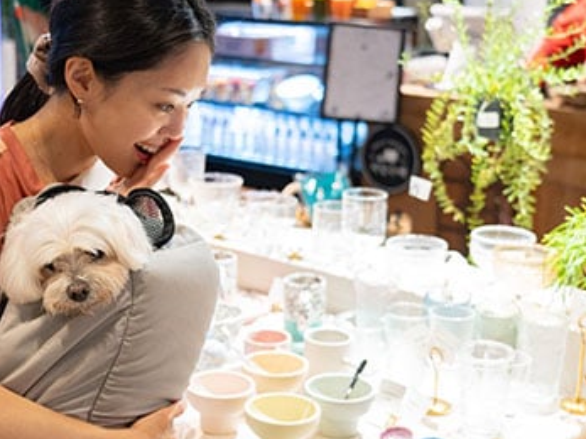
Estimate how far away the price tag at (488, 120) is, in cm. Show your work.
Edges: (489, 101), (489, 140)
Real size: about 10.7 cm
Apparent size = 140 - 101 = 39 px
Focal length: about 1010 px
Distance = focal length * real size / apparent size = 1010 * 10.7 / 39 = 277.1 cm
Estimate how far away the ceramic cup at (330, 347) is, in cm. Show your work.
Edges: (326, 326), (326, 372)
Real size: about 9.7 cm
Apparent size = 372 - 326 = 46 px
Distance = focal length * real size / apparent size = 1010 * 9.7 / 46 = 213.0 cm
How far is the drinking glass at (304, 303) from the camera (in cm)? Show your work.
Edges: (301, 272), (300, 343)
Real size: about 16.3 cm
Apparent size = sqrt((301 - 300)^2 + (343 - 272)^2) = 71 px
Distance = focal length * real size / apparent size = 1010 * 16.3 / 71 = 231.9 cm
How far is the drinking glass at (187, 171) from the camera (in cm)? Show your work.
Edges: (197, 147), (178, 199)
Real size: about 16.6 cm
Apparent size = sqrt((197 - 178)^2 + (199 - 147)^2) = 55 px
Distance = focal length * real size / apparent size = 1010 * 16.6 / 55 = 304.8 cm
